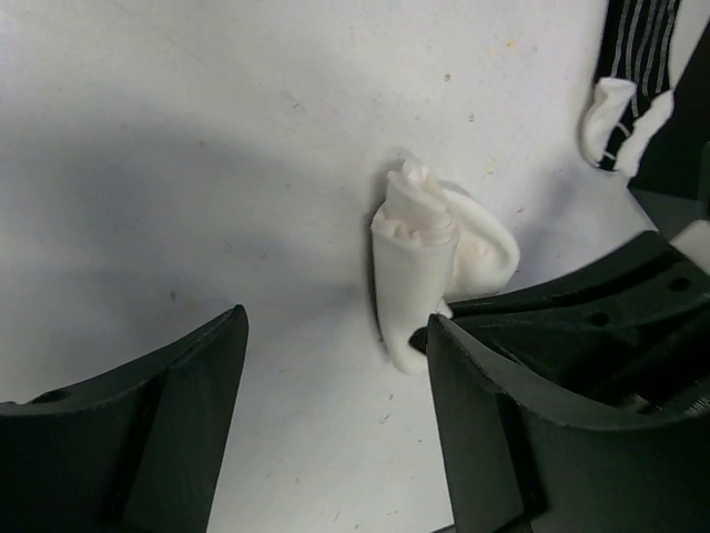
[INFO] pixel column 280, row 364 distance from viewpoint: 186 mm
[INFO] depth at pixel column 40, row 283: 122 mm
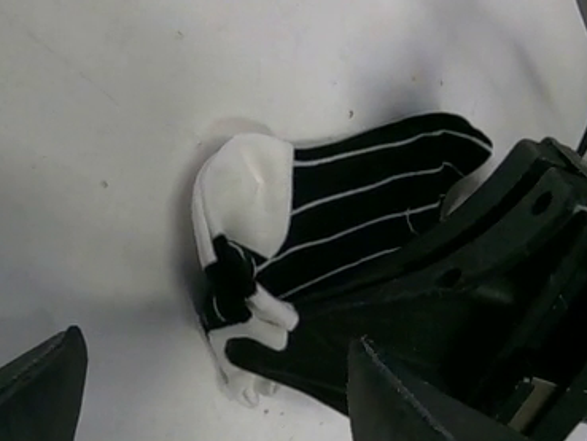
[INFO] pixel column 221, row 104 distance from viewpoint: 202 mm
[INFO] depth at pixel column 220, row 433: 239 mm
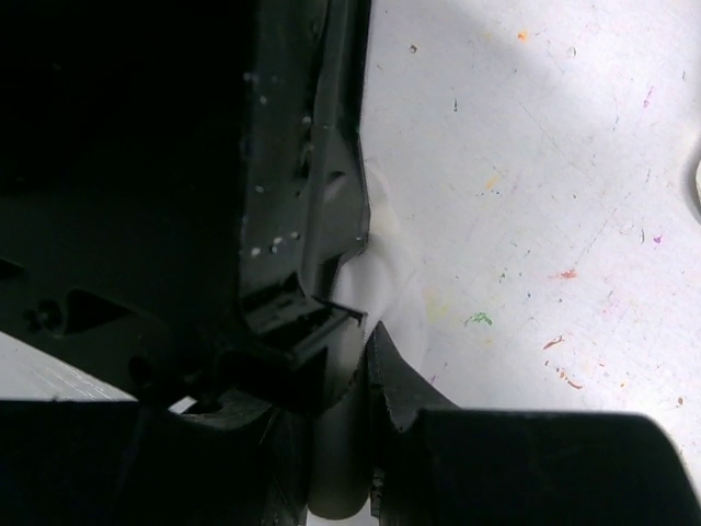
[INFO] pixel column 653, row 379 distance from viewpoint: 174 mm
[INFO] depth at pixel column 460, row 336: 161 mm
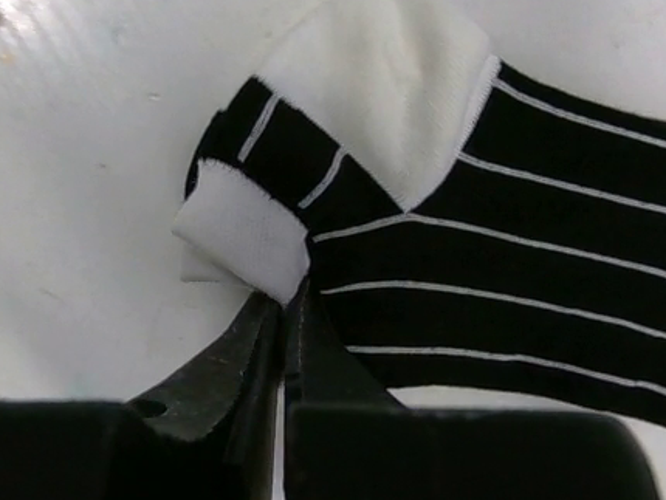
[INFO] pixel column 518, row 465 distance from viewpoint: 33 mm
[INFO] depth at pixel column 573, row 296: 167 mm
